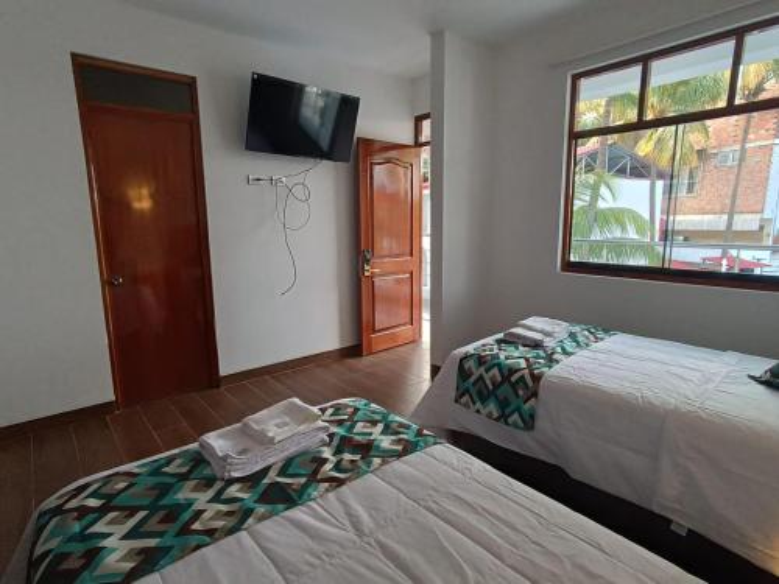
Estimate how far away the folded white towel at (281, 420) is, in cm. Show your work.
Edge pixels: (249, 434), (315, 408)
Real span ~ 24.5 cm
Span in the image = sqrt((315 - 249)**2 + (434 - 408)**2) = 71 px
Focal length ~ 420 px
Distance from the camera = focal length * real span / span in the image = 420 * 24.5 / 71 = 144.9 cm
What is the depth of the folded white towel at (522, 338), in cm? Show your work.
Edge pixels: (503, 333), (544, 344)
Real span ~ 25.7 cm
Span in the image = sqrt((544 - 503)**2 + (344 - 333)**2) = 42 px
Distance from the camera = focal length * real span / span in the image = 420 * 25.7 / 42 = 257.0 cm
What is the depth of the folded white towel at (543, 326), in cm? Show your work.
Edge pixels: (518, 321), (568, 332)
Real span ~ 33.1 cm
Span in the image = sqrt((568 - 518)**2 + (332 - 321)**2) = 51 px
Distance from the camera = focal length * real span / span in the image = 420 * 33.1 / 51 = 272.6 cm
